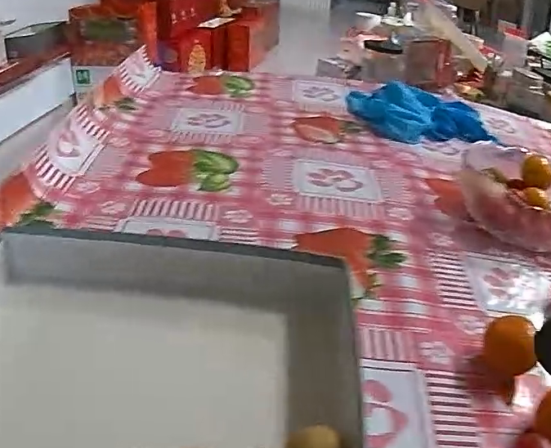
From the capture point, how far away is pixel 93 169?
1.413ft

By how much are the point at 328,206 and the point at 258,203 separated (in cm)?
5.5

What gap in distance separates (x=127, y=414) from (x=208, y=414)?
0.128 ft

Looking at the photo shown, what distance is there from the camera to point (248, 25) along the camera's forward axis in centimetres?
266.6

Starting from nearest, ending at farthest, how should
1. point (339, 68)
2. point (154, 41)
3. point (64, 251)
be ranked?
point (64, 251) < point (339, 68) < point (154, 41)

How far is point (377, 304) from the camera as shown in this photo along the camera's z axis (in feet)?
1.015

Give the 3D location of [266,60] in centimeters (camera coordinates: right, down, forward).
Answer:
(-2.6, -100.1, 298.1)

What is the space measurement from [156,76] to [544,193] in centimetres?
50.8

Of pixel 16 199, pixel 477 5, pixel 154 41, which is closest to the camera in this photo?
pixel 16 199

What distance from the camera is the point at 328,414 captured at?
23.0 centimetres

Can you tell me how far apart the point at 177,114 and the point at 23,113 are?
154.7 cm

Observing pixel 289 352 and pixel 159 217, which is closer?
pixel 289 352

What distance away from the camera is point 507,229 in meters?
0.381

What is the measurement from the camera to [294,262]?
288 mm

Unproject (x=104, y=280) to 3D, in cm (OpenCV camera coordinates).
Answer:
(-10.4, 3.3, 29.3)

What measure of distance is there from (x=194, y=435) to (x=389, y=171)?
335 millimetres

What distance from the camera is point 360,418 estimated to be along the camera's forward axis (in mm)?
196

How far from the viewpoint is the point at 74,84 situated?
2088mm

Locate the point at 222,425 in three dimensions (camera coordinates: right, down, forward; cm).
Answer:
(-2.3, 9.3, 22.0)

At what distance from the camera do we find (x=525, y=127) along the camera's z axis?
671 millimetres

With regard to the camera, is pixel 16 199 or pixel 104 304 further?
pixel 16 199

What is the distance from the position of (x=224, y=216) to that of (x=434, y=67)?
920 millimetres

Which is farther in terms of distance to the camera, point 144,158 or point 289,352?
point 144,158
